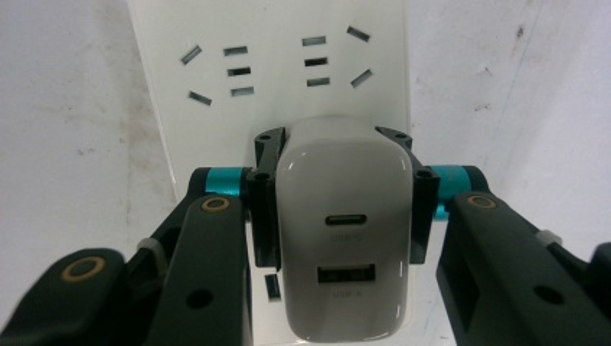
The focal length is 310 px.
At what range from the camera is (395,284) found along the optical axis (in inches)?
3.03

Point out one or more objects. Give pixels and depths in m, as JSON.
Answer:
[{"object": "white USB charger", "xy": [345, 238], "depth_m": 0.074}, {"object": "strip", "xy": [281, 64], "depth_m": 0.101}]

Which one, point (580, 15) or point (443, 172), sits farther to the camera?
point (580, 15)

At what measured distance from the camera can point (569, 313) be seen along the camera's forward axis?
0.150 feet

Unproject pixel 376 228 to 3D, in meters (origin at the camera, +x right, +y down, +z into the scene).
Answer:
(0.017, 0.013, 0.073)

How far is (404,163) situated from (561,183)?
0.410 ft

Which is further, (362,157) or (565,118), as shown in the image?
(565,118)

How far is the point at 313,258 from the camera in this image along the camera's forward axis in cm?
7.5

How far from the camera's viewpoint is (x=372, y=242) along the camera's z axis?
0.074m

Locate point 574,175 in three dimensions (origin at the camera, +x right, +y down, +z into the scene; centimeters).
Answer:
(12.6, 0.1, 14.6)

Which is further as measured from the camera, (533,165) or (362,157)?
(533,165)

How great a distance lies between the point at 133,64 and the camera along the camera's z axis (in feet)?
0.418

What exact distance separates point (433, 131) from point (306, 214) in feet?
0.299

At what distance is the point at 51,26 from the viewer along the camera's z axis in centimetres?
12.3

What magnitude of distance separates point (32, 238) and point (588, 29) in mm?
263

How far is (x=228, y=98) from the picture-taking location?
104 millimetres

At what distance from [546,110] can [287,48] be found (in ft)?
0.390

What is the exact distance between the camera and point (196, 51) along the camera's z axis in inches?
3.91
